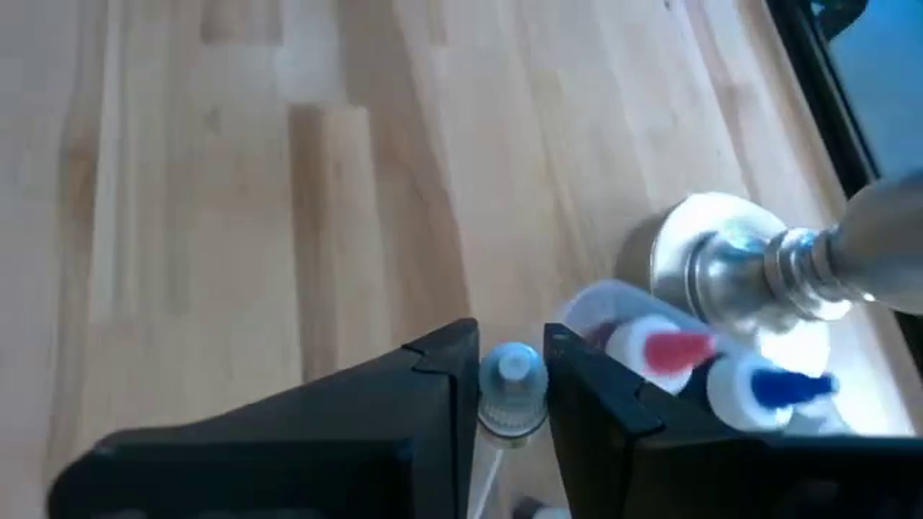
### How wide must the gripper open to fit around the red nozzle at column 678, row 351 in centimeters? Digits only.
1.3

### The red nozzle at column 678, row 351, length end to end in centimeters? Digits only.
2.2

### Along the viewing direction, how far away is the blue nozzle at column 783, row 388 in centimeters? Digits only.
15.2

